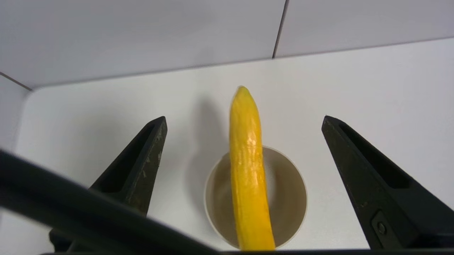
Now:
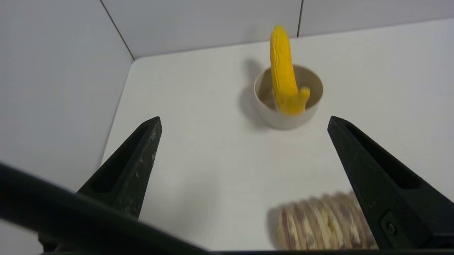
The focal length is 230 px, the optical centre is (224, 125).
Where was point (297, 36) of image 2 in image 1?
[273, 57]
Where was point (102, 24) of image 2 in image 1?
out of view
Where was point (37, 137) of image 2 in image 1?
out of view
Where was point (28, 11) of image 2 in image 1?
out of view
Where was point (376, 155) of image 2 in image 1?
on the gripper
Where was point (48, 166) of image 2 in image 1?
out of view
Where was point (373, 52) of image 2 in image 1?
[375, 94]
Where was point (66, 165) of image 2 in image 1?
out of view
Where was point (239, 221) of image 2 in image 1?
out of view
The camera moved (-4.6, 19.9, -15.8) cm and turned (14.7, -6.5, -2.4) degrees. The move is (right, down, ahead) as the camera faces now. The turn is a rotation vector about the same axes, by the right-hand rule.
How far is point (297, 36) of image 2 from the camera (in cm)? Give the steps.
Match in image 1: (273, 57)
Lens distortion: small
With the camera's turn undone = (273, 57) rotated by (-14.7, 6.5, 2.4) degrees = (300, 119)
Parallax in y = 119 − 36 = 83 px
Pixels from centre = 119 − 125 = -6 px
Depth = (focal length × move down − pixels from centre × move ahead) ÷ parallax = (230 × 19.9 − (-6) × (-15.8)) ÷ 83 = (4577 − 94.8) ÷ 83 = 4482.2 ÷ 83 = 54.0 cm
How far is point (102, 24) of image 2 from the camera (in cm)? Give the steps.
Match in image 1: out of view, so can't triangulate
Depth by eye ≈ 46.1 cm
